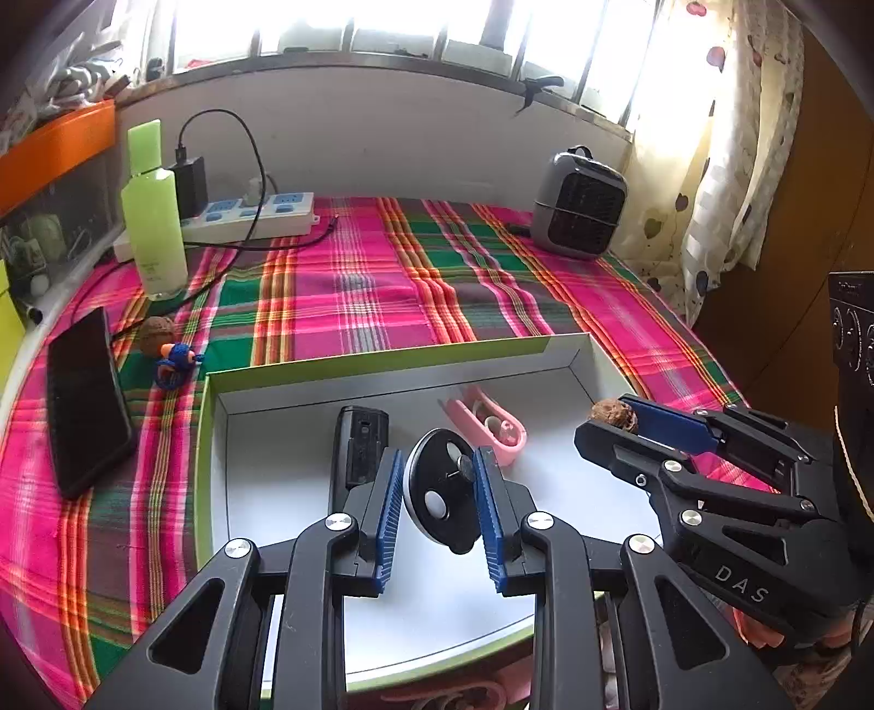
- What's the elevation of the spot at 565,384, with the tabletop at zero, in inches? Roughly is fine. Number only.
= 0
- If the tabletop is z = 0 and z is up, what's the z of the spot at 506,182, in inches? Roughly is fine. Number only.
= 1
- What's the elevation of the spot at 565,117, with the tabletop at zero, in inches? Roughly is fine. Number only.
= 7
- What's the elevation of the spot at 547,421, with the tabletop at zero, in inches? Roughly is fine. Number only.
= 0
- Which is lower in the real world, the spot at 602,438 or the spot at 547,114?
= spot at 602,438
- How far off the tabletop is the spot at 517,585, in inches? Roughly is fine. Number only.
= 3
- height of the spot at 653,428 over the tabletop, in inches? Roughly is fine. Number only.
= 2
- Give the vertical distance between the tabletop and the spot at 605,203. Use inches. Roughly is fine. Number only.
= 3
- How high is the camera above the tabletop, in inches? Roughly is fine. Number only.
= 6
